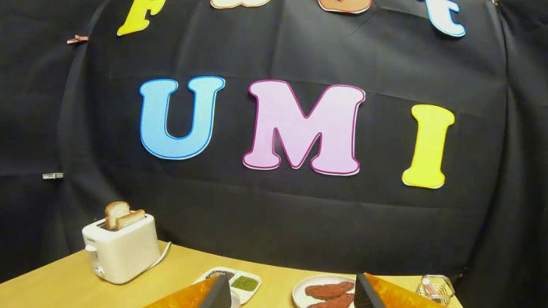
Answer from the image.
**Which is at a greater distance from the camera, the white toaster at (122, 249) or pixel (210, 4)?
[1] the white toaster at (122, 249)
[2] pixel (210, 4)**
[2]

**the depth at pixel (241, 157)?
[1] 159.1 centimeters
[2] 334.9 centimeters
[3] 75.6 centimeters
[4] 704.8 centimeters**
[3]

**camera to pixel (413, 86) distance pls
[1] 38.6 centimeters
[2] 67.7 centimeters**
[2]

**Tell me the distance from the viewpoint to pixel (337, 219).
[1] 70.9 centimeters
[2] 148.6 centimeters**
[1]

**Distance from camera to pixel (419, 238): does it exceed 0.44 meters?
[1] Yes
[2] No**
[1]

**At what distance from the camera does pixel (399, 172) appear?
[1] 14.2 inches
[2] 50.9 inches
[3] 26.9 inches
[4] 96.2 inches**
[3]

